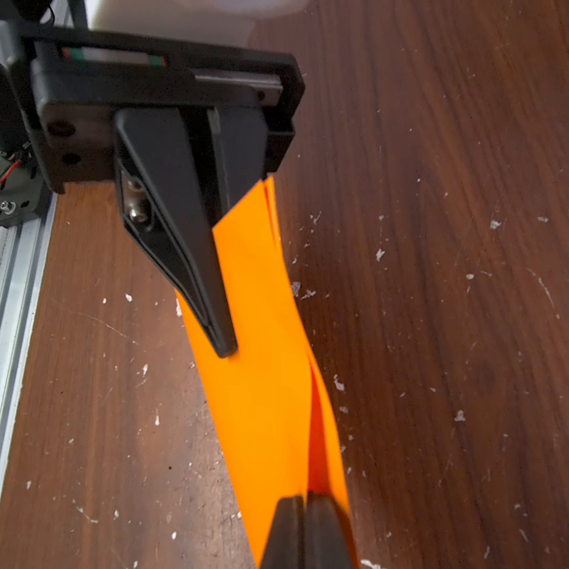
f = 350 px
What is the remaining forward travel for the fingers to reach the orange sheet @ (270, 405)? Still 2.4 cm.
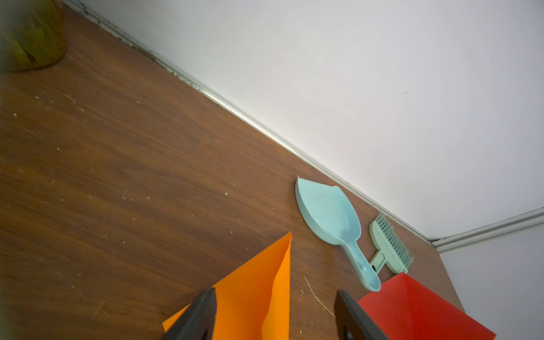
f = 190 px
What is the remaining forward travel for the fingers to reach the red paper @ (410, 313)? Still 14.6 cm.
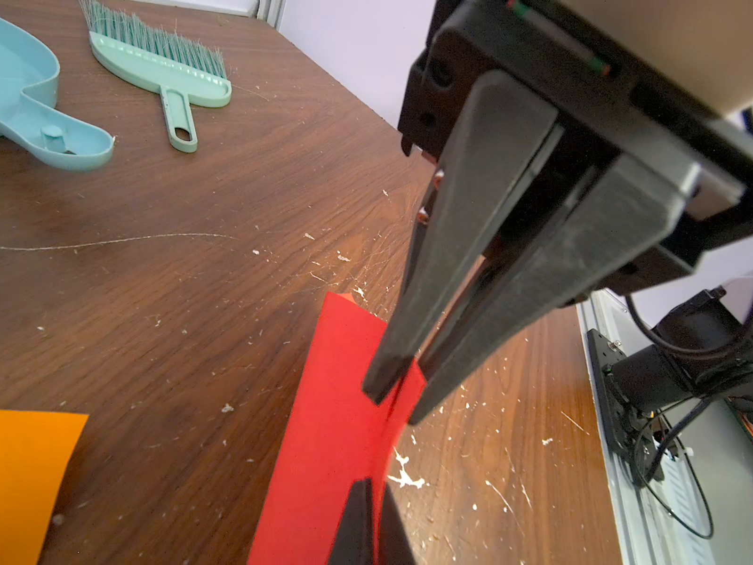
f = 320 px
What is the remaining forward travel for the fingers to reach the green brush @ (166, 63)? Still 31.7 cm.
